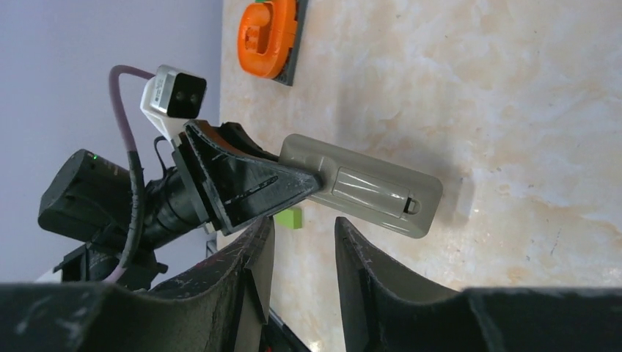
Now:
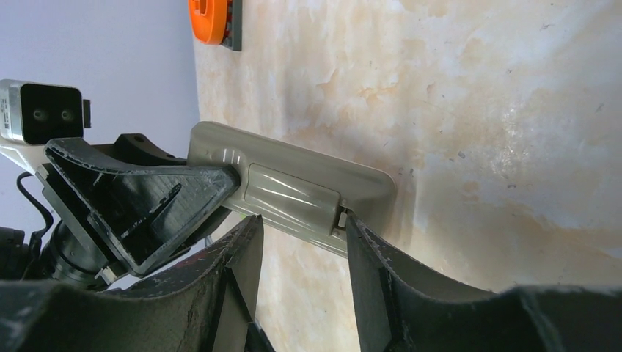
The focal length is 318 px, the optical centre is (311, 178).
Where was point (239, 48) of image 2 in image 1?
[291, 84]
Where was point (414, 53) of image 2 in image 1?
[467, 108]
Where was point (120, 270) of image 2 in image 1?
moved
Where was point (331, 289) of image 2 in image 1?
hidden
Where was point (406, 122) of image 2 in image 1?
[459, 148]
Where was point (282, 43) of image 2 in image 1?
[345, 87]
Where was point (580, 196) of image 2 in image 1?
[568, 189]
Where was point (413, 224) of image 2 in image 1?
[461, 213]
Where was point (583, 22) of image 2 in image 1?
[569, 105]
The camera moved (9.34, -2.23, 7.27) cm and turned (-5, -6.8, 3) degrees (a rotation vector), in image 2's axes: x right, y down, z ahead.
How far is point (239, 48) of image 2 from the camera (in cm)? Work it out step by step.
Same point in image 1: (291, 84)
Lens distortion: small
With the camera's turn undone = (291, 84) rotated by (5, 6.8, -3) degrees = (323, 53)
Disparity in x = 323 - 239 = 84 px
Pixels from centre = 323 - 311 = 12 px
Depth = (focal length · move right - pixels from centre · move ahead) / disparity = (318 · 9.34 - 12 · 7.27) / 84 = (2970.12 - 87.24) / 84 = 2882.88 / 84 = 34.3 cm
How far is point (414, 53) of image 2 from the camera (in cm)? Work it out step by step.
Same point in image 1: (467, 108)
Lens distortion: small
With the camera's turn undone = (467, 108) rotated by (5, 6.8, -3) degrees = (517, 62)
Disparity in x = 517 - 414 = 103 px
Pixels from centre = 517 - 311 = 206 px
Depth = (focal length · move right - pixels from centre · move ahead) / disparity = (318 · 9.34 - 206 · 7.27) / 103 = (2970.12 - 1497.62) / 103 = 1472.5 / 103 = 14.3 cm
